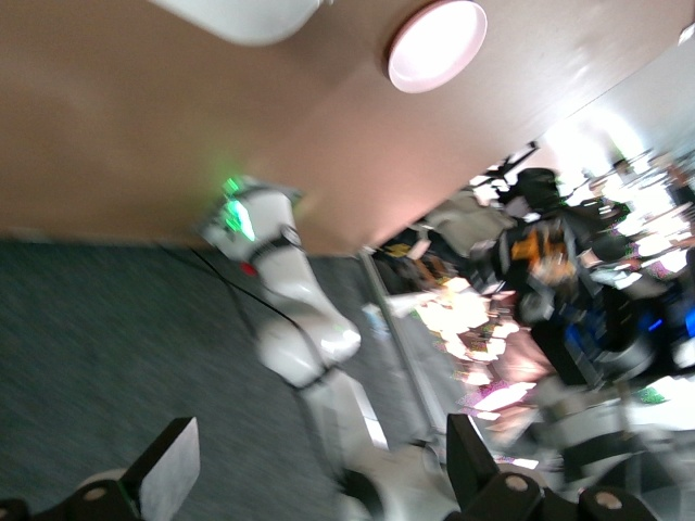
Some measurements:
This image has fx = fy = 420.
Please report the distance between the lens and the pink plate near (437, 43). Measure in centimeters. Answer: 73.6 cm.
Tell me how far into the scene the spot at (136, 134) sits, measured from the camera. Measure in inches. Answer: 25.9 in.
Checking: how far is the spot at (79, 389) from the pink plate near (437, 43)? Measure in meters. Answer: 0.886 m.
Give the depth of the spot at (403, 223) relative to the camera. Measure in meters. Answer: 1.531 m.
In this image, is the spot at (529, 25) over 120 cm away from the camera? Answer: No.
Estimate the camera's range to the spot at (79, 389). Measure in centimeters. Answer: 75.1 cm.
